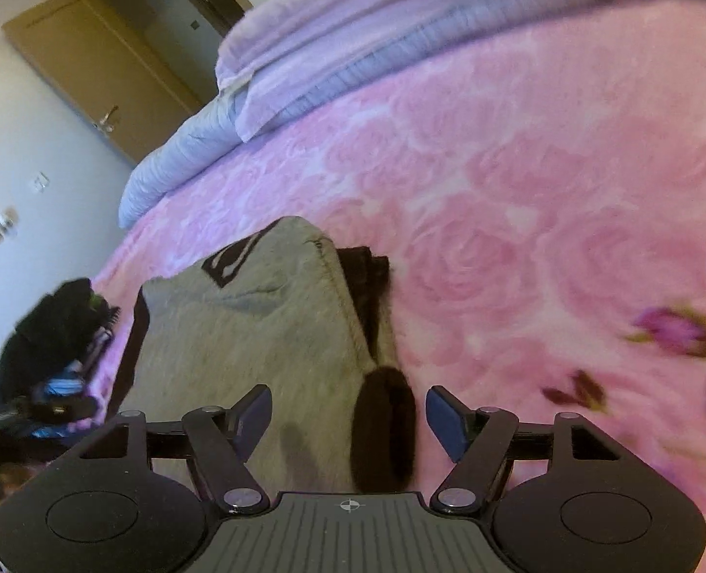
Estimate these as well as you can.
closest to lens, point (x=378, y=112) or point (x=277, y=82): Point (x=378, y=112)
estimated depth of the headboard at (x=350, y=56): 575 millimeters
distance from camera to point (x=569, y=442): 68 millimeters
